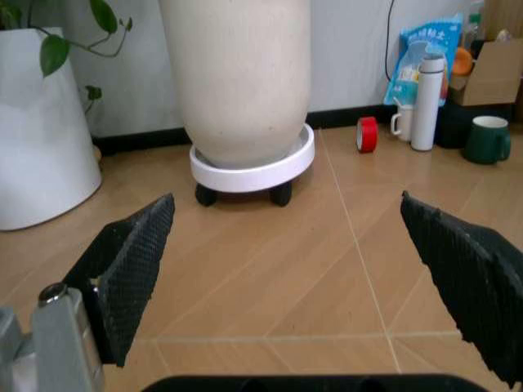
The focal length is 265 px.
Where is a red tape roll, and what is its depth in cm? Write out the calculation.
Pixel: (367, 134)
Edges: (356, 135), (377, 135)
Span in pixels = 377 - 356 = 21 px
Physical span ≈ 6.9 cm
Depth = focal length * physical span / span in pixels = 265 * 6.9 / 21 = 87.1 cm
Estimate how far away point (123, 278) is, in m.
0.081
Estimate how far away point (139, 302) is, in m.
0.092
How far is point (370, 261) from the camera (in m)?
0.568
